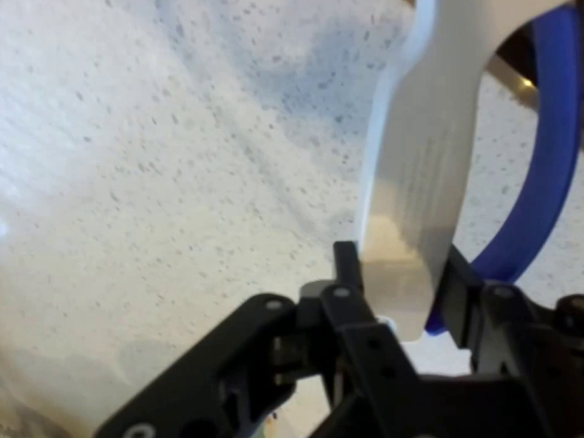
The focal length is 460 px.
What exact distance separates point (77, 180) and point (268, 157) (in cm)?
11.9

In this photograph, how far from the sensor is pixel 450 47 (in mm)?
110

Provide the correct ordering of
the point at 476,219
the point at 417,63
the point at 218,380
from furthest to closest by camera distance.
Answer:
the point at 476,219
the point at 417,63
the point at 218,380

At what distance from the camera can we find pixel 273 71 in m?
0.196

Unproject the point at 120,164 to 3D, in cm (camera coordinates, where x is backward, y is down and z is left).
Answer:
(-25.0, -3.0, 9.2)

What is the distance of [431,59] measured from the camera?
11.2 centimetres

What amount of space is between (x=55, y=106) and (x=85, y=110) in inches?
0.66

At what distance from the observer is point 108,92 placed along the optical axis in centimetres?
22.4

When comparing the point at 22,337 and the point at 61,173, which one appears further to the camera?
the point at 22,337

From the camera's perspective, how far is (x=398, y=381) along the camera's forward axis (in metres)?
0.084

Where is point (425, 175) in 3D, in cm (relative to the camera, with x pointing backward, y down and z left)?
(-12.8, -1.2, -3.8)

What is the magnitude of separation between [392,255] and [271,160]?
99mm

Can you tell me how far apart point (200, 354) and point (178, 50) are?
0.483ft

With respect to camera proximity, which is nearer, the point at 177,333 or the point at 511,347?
the point at 511,347

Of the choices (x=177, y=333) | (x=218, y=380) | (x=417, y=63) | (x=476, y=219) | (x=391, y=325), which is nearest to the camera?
(x=218, y=380)

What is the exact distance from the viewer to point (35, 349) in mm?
418

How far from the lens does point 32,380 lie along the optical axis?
1.539 feet

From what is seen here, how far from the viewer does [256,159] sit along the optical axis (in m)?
0.226

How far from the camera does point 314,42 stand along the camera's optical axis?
7.21 inches

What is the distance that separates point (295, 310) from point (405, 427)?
0.053m

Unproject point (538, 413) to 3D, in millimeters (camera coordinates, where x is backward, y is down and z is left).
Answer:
(-75, 33, -41)

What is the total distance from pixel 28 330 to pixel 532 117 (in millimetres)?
409
